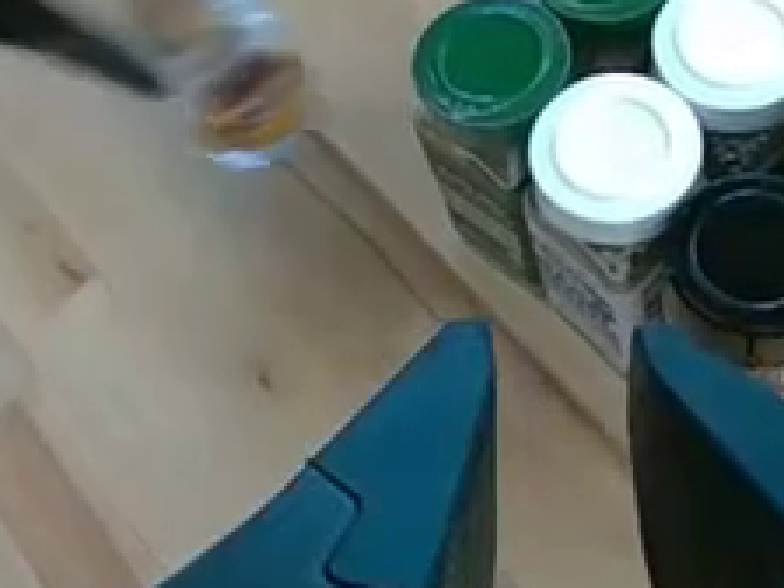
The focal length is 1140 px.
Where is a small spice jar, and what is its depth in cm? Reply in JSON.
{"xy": [614, 134], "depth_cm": 29.6}
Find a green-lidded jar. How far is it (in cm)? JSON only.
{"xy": [495, 43], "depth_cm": 31.8}
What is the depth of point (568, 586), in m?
0.388
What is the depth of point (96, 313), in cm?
47.5
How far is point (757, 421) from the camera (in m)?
0.082
